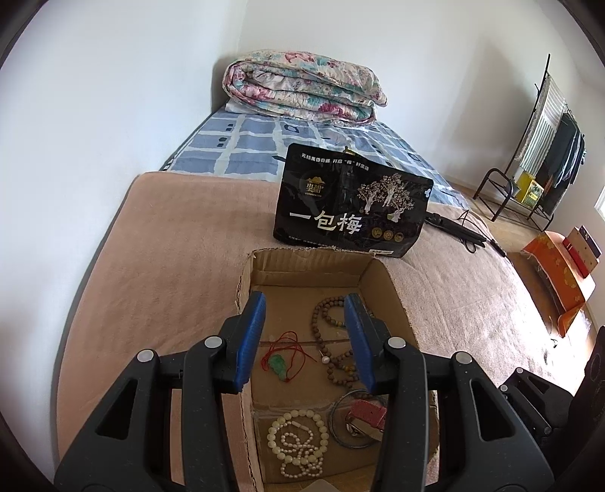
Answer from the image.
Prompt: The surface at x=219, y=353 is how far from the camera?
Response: 0.070 meters

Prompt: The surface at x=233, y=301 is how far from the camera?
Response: 0.269 meters

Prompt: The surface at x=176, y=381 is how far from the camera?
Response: 0.062 meters

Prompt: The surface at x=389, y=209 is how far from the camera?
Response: 0.343 meters

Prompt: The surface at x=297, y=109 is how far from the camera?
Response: 0.917 meters

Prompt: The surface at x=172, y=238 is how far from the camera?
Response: 0.314 meters

